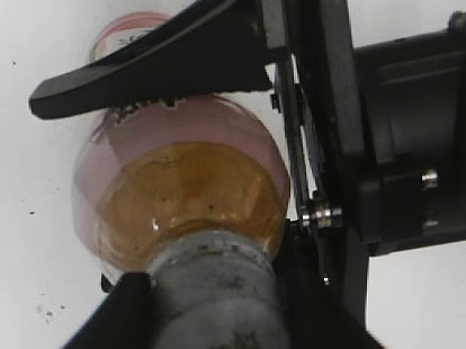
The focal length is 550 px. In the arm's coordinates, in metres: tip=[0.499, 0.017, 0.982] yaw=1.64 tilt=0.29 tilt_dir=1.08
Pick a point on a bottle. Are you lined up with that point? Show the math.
Bottle: at (182, 178)
Spot straight below the gripper: (221, 318)
Offset right in the picture ≈ -0.003 m
Offset up in the picture ≈ 0.021 m
Picture right, in the arm's axes = (cos(yaw), sin(yaw)) = (cos(1.64), sin(1.64)) = (-0.069, 0.998)
Picture up, in the arm's axes = (-sin(yaw), cos(yaw)) = (-0.998, -0.069)
Move = offset right * picture right + offset up * picture up = -0.003 * (-0.069, 0.998) + 0.021 * (-0.998, -0.069) = (-0.021, -0.004) m
Goal = tip + move = (0.499, 0.017) + (-0.021, -0.004) = (0.478, 0.013) m
Distance to move = sqrt((-0.021)^2 + (-0.004)^2) = 0.021 m
Lined up (within 0.02 m)? 0.021 >= 0.02, so no
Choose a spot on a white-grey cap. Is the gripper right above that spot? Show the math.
White-grey cap: at (220, 347)
Spot straight below the gripper: (221, 318)
Offset right in the picture ≈ -0.004 m
Offset up in the picture ≈ 0.008 m (as if seen from straight overhead; perspective puts the point's pixel below the landing spot)
Picture right, in the arm's axes = (cos(yaw), sin(yaw)) = (cos(1.64), sin(1.64)) = (-0.069, 0.998)
Picture up, in the arm's axes = (-sin(yaw), cos(yaw)) = (-0.998, -0.069)
Move = offset right * picture right + offset up * picture up = -0.004 * (-0.069, 0.998) + 0.008 * (-0.998, -0.069) = (-0.008, -0.005) m
Goal = tip + move = (0.499, 0.017) + (-0.008, -0.005) = (0.491, 0.012) m
Distance to move = sqrt((-0.008)^2 + (-0.005)^2) = 0.009 m
Lined up (within 0.02 m)? 0.009 < 0.02, so yes
